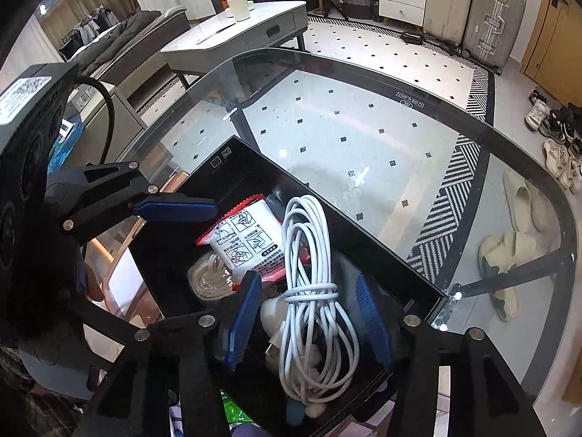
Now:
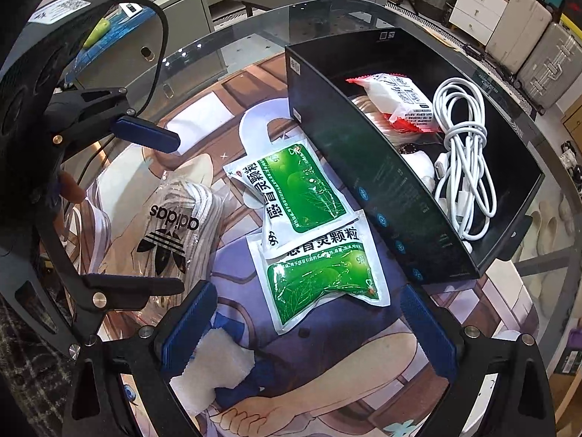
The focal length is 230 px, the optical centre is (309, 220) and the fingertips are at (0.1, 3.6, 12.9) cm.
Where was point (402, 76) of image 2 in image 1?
[253, 203]
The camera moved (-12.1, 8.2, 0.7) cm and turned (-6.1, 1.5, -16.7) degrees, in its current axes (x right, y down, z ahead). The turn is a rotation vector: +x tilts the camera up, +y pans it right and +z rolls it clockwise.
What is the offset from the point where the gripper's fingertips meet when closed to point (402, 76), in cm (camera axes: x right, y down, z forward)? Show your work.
In image 1: (253, 203)
Lens distortion: too large to triangulate
Depth ≈ 15.6 cm
Right of the camera ≈ 8.0 cm
Down from the camera ≈ -12.2 cm
From the fingertips = (right, down, depth) - fingertips = (8.0, -12.2, 15.6) - (0.1, 3.6, 12.9) = (7.9, -15.8, 2.7) cm
Between the fingers? no
